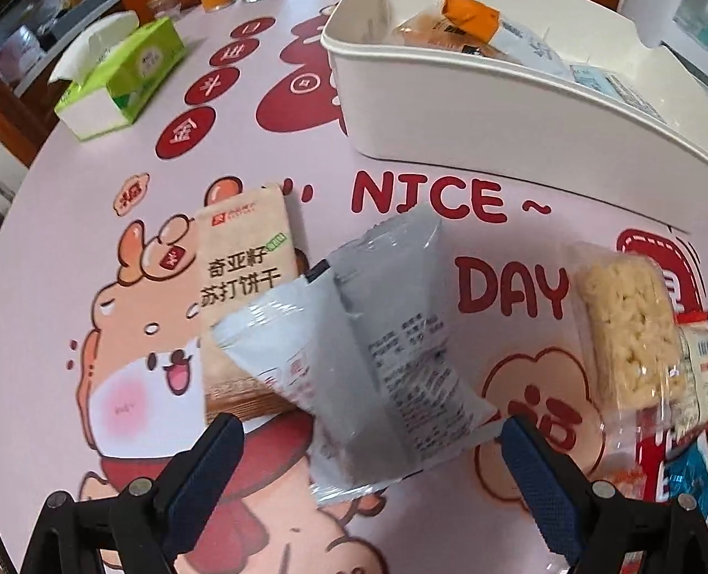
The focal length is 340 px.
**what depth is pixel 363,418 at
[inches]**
~4 in

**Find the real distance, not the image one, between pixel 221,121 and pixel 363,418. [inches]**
~10 in

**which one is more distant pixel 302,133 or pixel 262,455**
pixel 302,133

